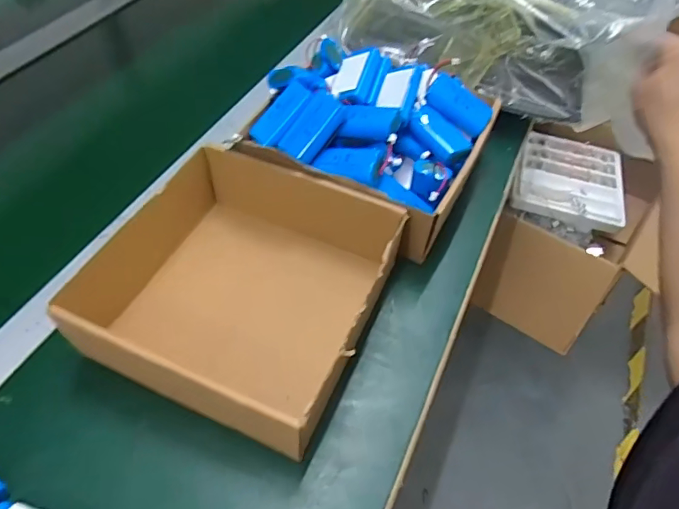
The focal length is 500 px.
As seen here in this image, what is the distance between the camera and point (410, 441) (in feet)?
1.237

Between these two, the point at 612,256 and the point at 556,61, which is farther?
the point at 612,256

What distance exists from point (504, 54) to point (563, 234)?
0.694m

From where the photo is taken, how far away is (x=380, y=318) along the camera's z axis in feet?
1.434

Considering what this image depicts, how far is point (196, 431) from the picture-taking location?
362mm

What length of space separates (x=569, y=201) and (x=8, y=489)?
108.1 cm

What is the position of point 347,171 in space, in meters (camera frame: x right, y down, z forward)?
(0.007, -0.072, 0.438)

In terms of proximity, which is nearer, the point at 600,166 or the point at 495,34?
the point at 495,34

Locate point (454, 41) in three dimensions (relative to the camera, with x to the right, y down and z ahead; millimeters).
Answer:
(133, -248, 580)

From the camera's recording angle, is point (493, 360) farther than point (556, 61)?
Yes

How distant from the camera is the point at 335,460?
360mm

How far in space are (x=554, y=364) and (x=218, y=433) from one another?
3.303 ft

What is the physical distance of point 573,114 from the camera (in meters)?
0.572

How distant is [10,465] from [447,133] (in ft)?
1.450

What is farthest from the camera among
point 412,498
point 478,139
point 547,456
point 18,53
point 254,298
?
point 547,456

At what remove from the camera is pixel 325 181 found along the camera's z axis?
0.432 metres

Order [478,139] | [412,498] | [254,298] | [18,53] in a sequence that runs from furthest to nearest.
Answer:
1. [412,498]
2. [18,53]
3. [478,139]
4. [254,298]

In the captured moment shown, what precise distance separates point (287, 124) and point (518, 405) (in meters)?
0.960

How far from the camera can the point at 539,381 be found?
1.171 meters

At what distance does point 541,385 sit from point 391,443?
92.3cm

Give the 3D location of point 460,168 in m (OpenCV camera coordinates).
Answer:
(0.113, -0.080, 0.469)

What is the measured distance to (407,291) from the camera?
0.457 m

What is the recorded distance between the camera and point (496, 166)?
567 mm
